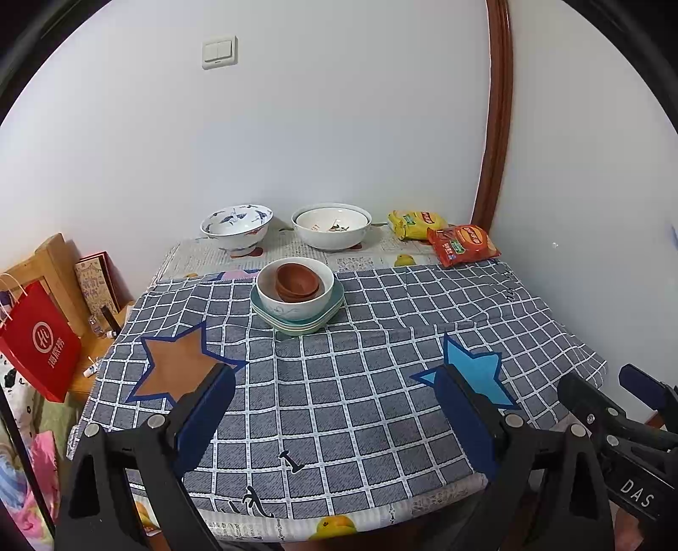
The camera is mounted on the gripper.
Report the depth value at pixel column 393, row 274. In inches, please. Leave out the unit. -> 21
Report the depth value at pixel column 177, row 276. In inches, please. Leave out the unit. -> 21
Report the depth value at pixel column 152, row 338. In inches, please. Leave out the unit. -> 14
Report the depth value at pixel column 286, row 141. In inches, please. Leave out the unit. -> 23
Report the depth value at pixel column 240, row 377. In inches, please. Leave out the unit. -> 13
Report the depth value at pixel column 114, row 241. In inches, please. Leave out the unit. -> 24
